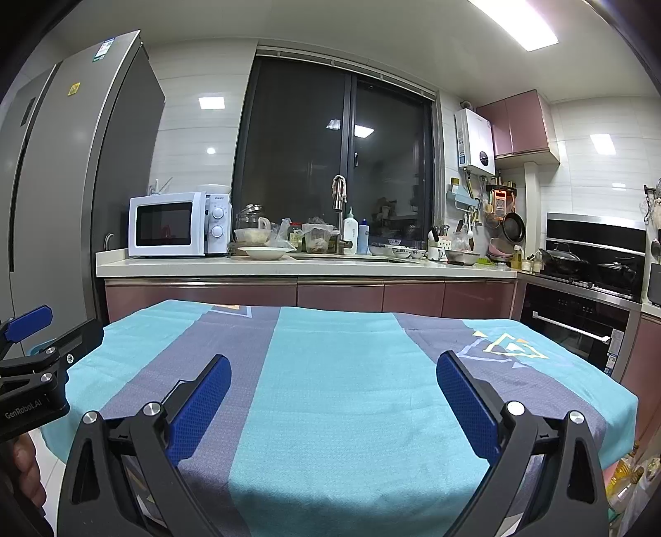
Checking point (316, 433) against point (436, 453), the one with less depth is point (436, 453).
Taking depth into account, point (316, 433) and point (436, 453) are 11.0cm apart.
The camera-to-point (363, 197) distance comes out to 169.8cm.
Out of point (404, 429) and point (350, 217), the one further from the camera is point (350, 217).
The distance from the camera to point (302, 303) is 86.0cm.
